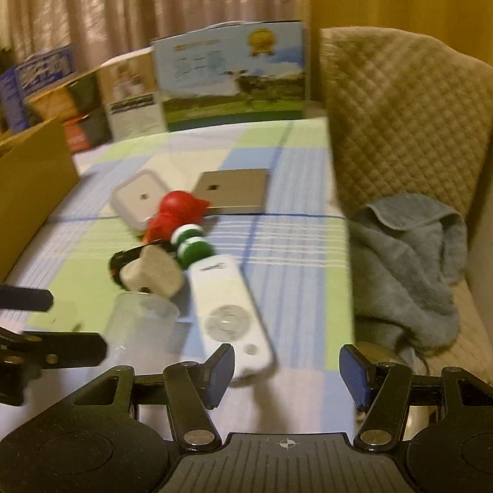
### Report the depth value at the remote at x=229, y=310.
21.3 centimeters

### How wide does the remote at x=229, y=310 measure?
4.3 centimeters

